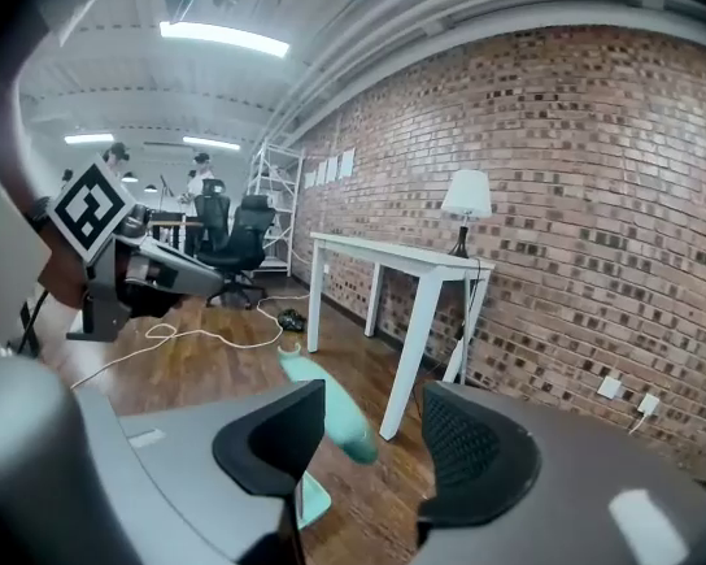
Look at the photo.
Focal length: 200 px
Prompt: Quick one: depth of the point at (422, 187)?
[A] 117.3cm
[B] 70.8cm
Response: [A] 117.3cm

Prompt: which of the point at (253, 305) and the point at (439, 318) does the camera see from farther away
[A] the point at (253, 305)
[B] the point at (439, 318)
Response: [A] the point at (253, 305)

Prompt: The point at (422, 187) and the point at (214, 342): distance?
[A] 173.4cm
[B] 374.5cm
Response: [A] 173.4cm

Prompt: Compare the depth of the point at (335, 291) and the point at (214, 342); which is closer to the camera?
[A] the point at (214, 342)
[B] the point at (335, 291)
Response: [A] the point at (214, 342)

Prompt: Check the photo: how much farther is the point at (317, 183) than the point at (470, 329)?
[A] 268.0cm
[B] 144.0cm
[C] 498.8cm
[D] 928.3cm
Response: [B] 144.0cm

